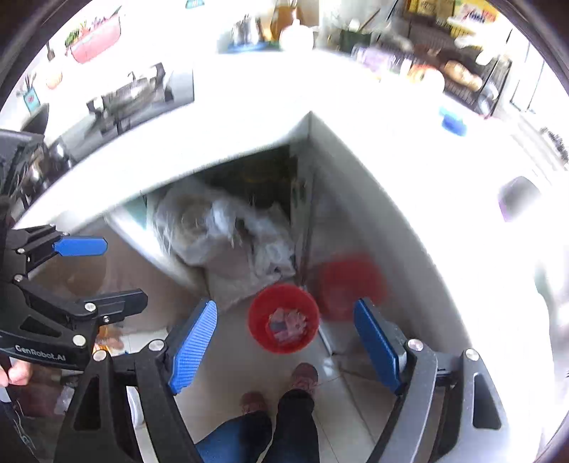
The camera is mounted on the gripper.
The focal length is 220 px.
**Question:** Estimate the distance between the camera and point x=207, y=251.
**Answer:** 52.2cm

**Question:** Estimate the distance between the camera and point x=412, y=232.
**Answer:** 13.5cm

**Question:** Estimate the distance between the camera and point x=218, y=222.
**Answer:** 42.3cm

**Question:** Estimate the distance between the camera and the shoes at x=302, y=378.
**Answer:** 70.7cm

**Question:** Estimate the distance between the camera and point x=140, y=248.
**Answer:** 35.4cm

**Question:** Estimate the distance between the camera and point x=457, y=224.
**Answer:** 13.5cm

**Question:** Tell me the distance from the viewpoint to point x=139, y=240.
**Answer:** 35.0cm

